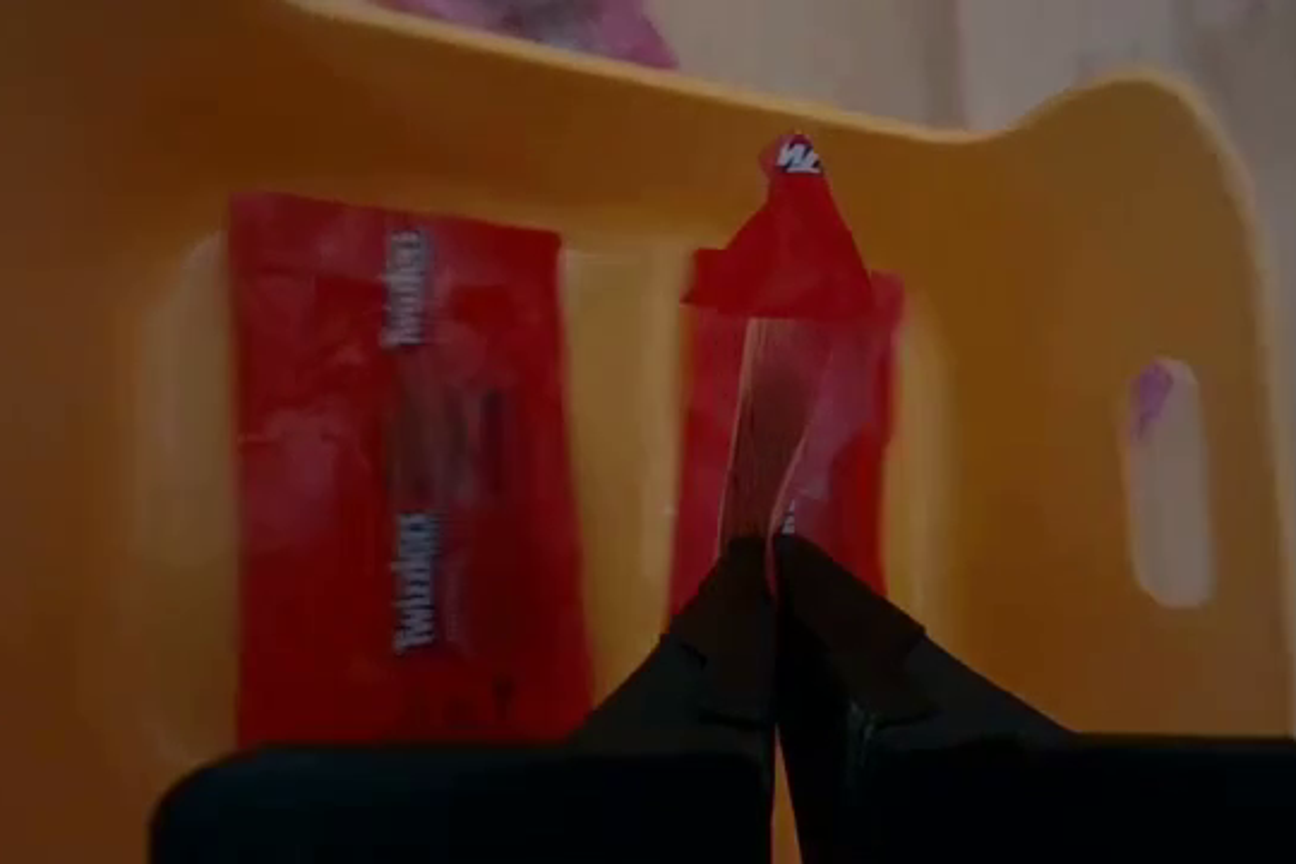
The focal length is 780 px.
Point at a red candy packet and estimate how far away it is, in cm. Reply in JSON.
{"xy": [416, 644], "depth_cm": 14.4}
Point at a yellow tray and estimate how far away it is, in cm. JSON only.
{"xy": [111, 109], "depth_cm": 11.2}
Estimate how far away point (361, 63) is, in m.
0.12
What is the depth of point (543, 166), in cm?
15.0
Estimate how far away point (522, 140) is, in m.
0.14
